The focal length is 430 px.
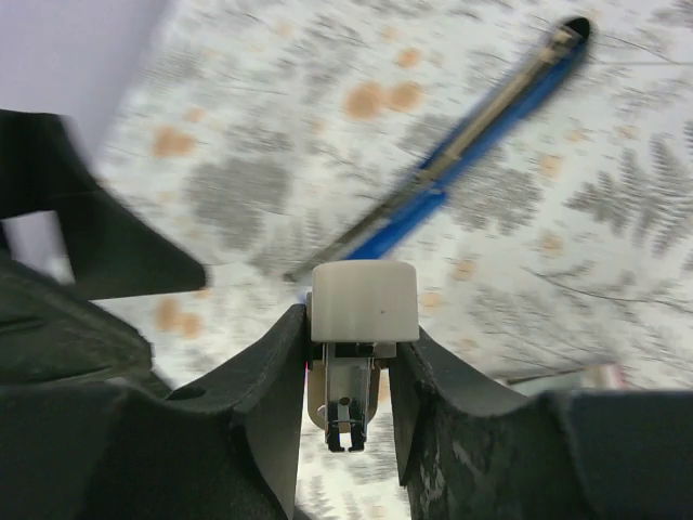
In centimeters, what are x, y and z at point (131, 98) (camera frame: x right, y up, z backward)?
(-30.6, 23.3, -58.6)

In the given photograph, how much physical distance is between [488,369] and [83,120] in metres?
0.635

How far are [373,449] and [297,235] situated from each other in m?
0.196

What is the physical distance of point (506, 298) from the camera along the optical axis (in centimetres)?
30.0

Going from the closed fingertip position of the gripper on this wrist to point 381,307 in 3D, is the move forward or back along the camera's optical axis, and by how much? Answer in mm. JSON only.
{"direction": "back", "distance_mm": 41}

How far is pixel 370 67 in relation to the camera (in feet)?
1.308

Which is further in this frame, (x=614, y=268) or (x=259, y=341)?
(x=614, y=268)

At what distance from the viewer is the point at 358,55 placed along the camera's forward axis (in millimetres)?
409

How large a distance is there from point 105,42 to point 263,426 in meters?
0.692

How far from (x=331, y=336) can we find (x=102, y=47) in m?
0.668

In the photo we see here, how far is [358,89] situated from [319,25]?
0.103 m

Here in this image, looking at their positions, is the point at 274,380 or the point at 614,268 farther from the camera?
the point at 614,268

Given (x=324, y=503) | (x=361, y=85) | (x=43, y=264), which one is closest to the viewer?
(x=324, y=503)

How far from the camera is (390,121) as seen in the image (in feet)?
1.235

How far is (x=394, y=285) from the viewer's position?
0.356ft

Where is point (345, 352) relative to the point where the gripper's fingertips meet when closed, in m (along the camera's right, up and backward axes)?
(-0.001, -0.010, 0.012)

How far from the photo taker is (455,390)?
0.077 m

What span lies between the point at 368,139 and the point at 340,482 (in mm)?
290

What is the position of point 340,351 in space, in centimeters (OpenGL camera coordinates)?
(-0.3, -2.8, -13.7)

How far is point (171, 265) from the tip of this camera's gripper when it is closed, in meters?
0.127

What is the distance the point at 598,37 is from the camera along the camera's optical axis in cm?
30.7

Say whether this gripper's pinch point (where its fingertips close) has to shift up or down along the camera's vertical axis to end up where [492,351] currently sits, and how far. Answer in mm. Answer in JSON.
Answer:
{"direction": "down", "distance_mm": 42}

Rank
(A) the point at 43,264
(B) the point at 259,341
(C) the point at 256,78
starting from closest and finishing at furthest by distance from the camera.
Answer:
(B) the point at 259,341 < (C) the point at 256,78 < (A) the point at 43,264

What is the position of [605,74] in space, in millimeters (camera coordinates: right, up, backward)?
(183, 136, -299)

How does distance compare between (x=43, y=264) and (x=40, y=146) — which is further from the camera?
(x=43, y=264)

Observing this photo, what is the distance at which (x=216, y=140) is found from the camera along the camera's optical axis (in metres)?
0.481

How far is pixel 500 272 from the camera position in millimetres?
305
